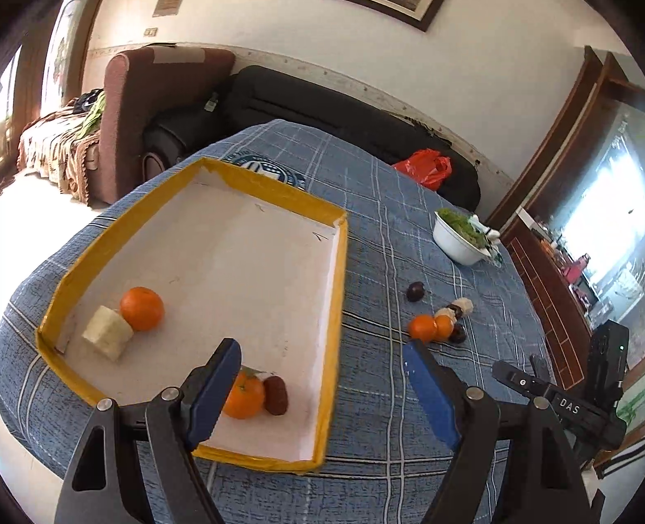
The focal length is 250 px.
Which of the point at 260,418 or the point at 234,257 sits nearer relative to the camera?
the point at 260,418

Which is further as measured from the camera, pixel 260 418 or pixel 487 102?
pixel 487 102

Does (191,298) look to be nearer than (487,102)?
Yes

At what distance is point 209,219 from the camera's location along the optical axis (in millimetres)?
288

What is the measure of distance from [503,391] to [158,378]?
17.46 inches

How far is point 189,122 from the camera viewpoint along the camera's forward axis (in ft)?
3.46

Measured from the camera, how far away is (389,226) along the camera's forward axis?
46.1 cm

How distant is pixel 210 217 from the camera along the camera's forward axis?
291 mm

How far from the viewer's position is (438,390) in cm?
7.3

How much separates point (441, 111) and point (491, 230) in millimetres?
1381

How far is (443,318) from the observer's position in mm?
294

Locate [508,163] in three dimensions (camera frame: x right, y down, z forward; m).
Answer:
(1.481, -0.809, 1.498)

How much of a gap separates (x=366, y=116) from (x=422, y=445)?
1.62 meters

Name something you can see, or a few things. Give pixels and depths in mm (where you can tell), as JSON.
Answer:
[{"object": "pale fruit chunk", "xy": [107, 332]}, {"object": "dark red fruit", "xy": [276, 395], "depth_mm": 165}, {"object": "yellow-rimmed white tray", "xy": [319, 206], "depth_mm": 350}]

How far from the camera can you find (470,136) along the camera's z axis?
1466mm

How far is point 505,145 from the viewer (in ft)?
4.67

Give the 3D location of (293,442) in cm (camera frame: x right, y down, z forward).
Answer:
(-2.2, 13.7, 15.5)

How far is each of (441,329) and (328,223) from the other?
0.700ft
